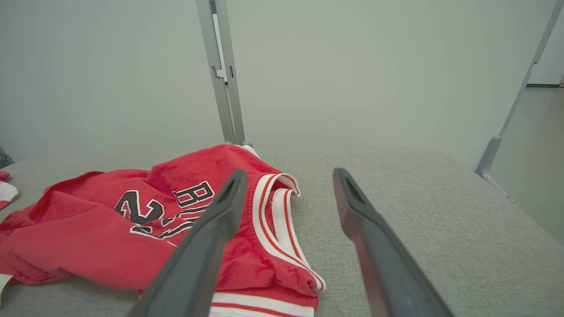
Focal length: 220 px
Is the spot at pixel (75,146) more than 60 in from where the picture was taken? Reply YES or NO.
NO
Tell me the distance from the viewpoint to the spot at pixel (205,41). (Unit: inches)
25.4 in
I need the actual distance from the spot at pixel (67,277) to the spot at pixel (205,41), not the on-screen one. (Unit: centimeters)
64.0 cm
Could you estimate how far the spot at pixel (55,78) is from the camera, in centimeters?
69.4 cm
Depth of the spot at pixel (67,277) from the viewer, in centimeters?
22.0 cm
